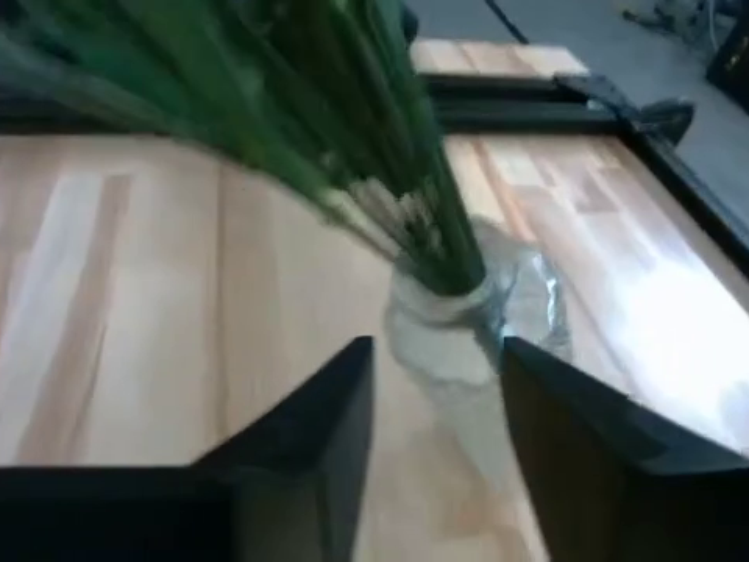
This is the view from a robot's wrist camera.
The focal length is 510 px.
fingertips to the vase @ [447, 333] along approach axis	2 centimeters.
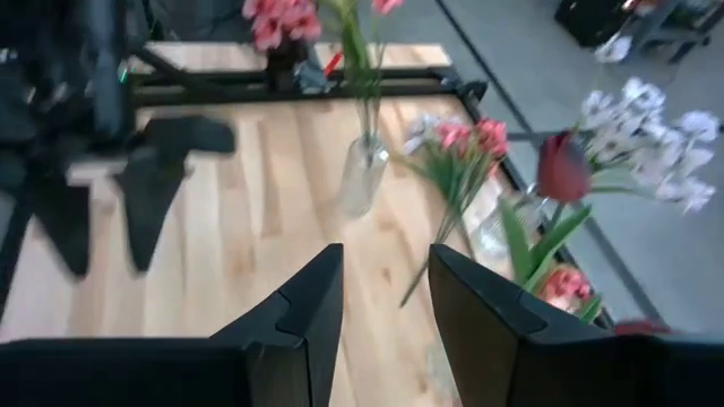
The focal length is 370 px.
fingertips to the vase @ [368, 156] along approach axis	37 centimeters.
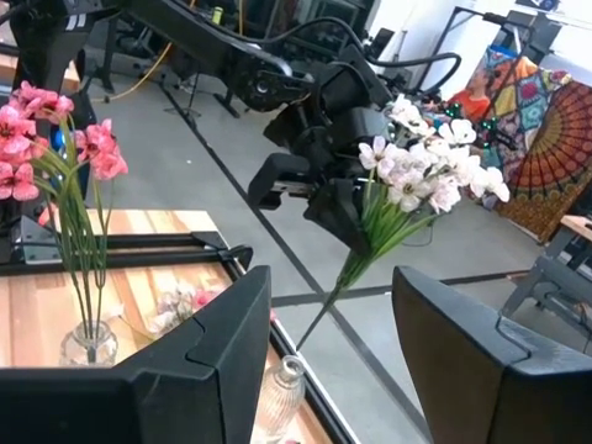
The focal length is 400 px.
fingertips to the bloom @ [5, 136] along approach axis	21 centimeters.
